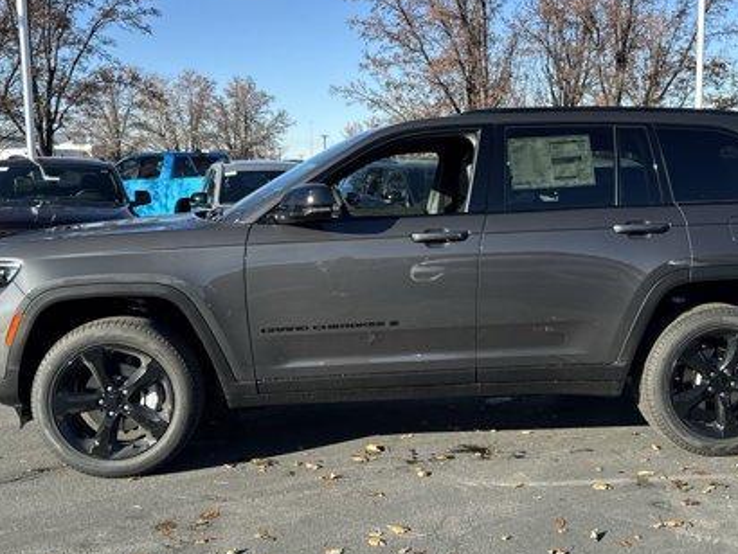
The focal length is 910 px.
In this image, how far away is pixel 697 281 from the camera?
190 inches

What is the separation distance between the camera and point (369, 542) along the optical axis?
12.9 ft

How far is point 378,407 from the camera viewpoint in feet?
20.0

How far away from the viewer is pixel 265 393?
4.74 meters

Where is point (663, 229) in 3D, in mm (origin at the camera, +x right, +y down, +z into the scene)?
(1562, -253, 4783)

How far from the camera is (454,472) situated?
4.78m

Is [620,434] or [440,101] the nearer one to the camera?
[620,434]

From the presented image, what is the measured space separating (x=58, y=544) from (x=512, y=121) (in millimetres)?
3037

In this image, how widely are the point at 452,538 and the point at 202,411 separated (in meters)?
1.58

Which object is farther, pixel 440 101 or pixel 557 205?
pixel 440 101

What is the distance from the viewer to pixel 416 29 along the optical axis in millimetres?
22945

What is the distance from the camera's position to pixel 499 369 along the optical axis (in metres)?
4.81

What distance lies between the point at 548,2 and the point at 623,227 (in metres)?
19.0

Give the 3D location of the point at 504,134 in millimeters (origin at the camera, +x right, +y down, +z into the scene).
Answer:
(732, -771, 4873)

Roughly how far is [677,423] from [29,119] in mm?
14377

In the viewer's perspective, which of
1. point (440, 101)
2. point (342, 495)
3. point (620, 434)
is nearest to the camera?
point (342, 495)

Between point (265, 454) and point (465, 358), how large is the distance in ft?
4.19

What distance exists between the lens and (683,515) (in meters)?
4.18

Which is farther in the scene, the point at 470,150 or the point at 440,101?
the point at 440,101

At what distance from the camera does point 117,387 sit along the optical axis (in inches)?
187

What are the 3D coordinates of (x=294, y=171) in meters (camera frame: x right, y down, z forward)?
(-0.41, -0.58, 5.03)

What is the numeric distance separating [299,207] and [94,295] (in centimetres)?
112

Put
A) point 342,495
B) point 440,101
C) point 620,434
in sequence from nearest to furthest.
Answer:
point 342,495, point 620,434, point 440,101
